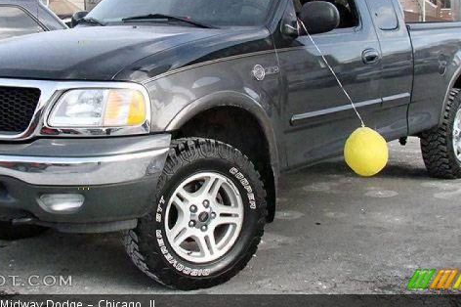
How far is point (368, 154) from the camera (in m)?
4.168
